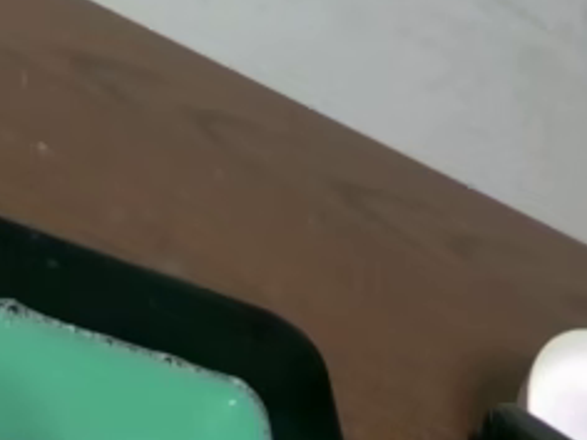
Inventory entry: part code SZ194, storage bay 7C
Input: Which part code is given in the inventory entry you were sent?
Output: The part code is SZ194.
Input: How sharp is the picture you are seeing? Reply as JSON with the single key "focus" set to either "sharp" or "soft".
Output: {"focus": "soft"}
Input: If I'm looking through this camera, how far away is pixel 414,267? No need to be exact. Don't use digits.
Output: fifty-three centimetres
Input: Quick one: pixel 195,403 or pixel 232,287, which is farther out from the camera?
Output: pixel 232,287
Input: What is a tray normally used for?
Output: It is normally used for holding or carrying things.
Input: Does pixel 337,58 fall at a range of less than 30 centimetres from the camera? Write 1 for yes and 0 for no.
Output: 0
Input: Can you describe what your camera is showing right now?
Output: A brown, wood-look surface holds a black-rimmed tray with something green inside and a white rounded object at the right edge, with a pale grey area beyond.
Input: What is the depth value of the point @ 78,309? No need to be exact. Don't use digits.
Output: thirty-one centimetres
